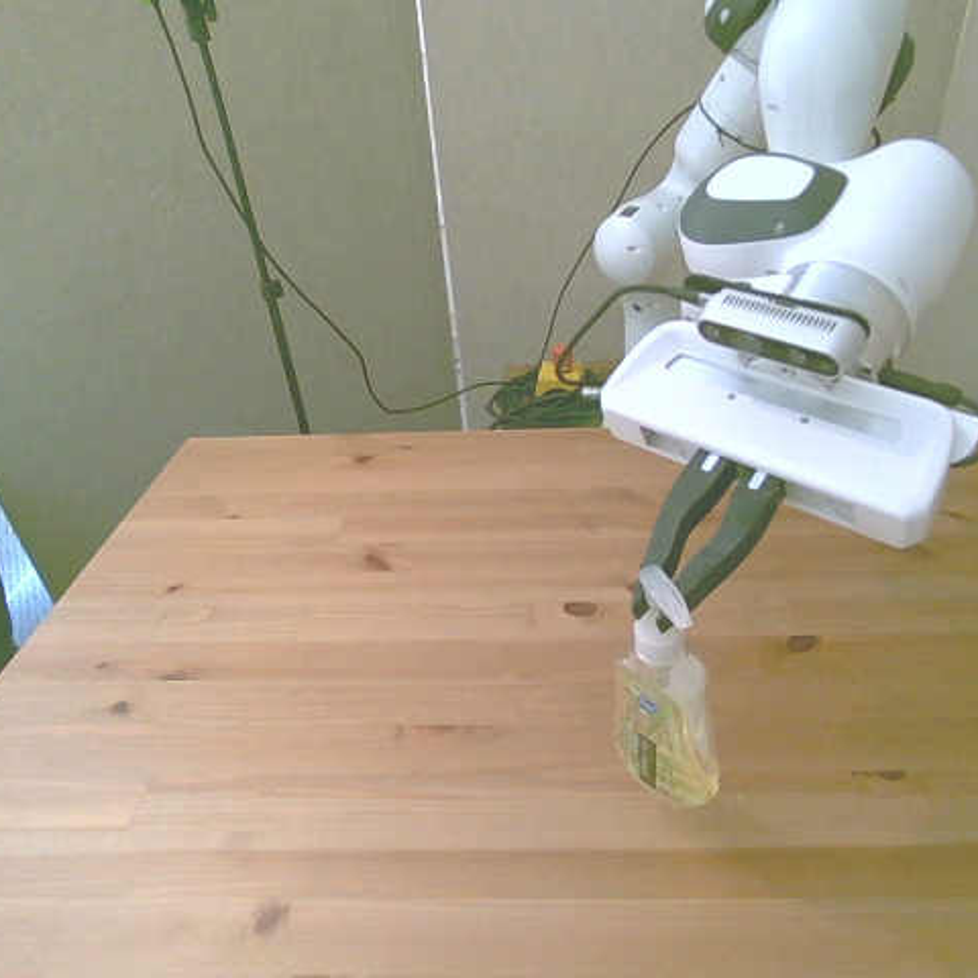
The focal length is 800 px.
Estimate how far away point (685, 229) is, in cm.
51.4
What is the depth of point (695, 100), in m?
0.638
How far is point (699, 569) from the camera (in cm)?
41.3
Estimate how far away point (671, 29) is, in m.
0.618
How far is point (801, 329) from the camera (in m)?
0.439
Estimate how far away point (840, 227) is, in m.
0.467
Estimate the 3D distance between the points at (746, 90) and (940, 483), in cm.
39.2
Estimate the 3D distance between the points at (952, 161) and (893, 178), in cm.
4.0
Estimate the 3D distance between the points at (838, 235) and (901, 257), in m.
0.037
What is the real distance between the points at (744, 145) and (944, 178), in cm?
11.8
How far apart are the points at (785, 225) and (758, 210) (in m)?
0.018
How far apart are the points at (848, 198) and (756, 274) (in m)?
0.068
